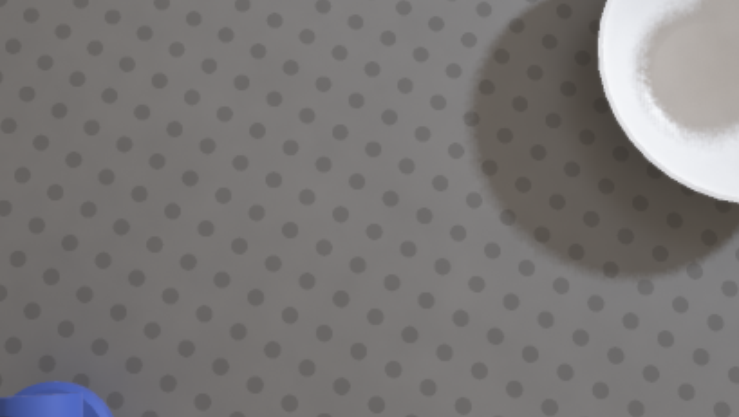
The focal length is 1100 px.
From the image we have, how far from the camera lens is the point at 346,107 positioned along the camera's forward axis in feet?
2.229

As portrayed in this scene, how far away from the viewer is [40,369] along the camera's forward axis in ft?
2.065

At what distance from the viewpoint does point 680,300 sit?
692 mm

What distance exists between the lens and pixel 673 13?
714 mm

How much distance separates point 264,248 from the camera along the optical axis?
659mm
